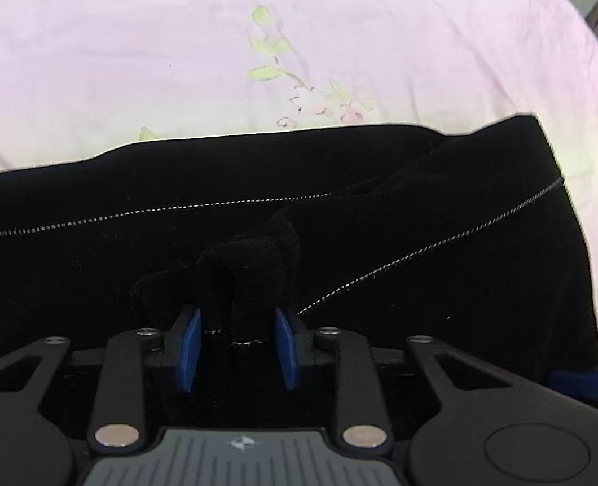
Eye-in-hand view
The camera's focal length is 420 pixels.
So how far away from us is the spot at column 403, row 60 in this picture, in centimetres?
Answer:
32.2 centimetres.
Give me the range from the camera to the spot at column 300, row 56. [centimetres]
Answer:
29.1 centimetres.
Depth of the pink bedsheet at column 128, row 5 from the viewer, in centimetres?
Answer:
27.4 centimetres.
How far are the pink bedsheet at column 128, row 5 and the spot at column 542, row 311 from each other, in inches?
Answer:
14.5 inches.
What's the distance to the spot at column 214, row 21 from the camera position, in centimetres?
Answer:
28.5 centimetres.
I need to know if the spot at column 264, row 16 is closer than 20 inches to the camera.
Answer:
Yes.
